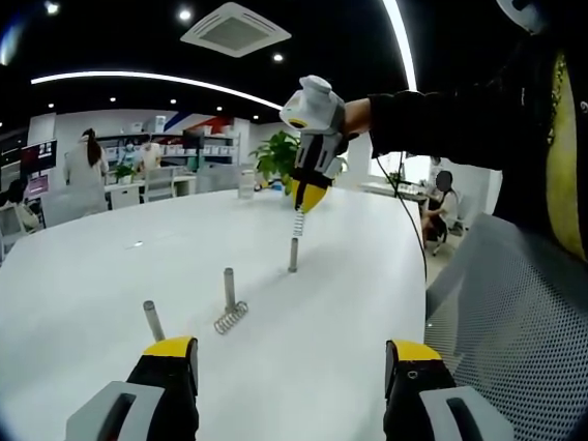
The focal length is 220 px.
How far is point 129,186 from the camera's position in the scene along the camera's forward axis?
2.248 metres

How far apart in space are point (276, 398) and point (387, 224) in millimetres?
752

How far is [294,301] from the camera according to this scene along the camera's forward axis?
0.916 feet

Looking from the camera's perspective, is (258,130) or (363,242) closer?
(363,242)

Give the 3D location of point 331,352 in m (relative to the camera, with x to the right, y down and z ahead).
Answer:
(0.039, 0.133, 0.192)

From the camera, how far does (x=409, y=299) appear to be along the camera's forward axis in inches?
11.40

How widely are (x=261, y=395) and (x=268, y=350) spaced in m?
0.056

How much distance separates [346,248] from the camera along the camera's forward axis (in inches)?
19.27

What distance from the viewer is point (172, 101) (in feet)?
15.000

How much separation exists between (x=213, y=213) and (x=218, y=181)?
115.74 inches

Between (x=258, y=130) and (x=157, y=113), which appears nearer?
(x=157, y=113)

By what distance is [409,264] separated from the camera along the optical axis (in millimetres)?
420

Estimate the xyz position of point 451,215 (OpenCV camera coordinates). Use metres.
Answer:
(2.323, -0.127, 2.635)

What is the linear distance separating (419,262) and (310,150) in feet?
1.131

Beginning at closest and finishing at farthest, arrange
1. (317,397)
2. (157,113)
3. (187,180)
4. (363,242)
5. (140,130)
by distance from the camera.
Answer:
(317,397), (363,242), (187,180), (140,130), (157,113)

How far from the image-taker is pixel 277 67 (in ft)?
11.845

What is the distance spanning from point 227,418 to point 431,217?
3.288 metres

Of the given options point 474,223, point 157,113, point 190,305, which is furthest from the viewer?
point 157,113

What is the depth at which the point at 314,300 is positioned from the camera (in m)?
0.284

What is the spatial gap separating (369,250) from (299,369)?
1.225 feet

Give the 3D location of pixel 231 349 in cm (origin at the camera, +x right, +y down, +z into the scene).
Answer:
(-6.4, 12.7, 18.6)

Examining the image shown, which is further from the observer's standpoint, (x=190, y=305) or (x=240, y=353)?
(x=190, y=305)

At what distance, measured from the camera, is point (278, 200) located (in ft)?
3.660
